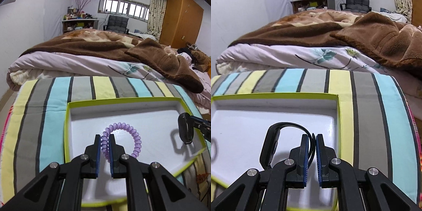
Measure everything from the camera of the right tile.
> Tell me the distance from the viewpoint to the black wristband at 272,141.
About 12.1 cm from the camera.
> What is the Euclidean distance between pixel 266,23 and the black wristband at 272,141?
Estimated: 190.8 cm.
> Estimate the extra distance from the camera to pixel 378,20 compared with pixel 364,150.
Roughly 27.3 cm farther from the camera.
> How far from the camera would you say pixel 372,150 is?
14.7 cm.
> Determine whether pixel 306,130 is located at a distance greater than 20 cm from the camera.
No.
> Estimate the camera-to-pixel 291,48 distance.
Close to 42.4 cm.
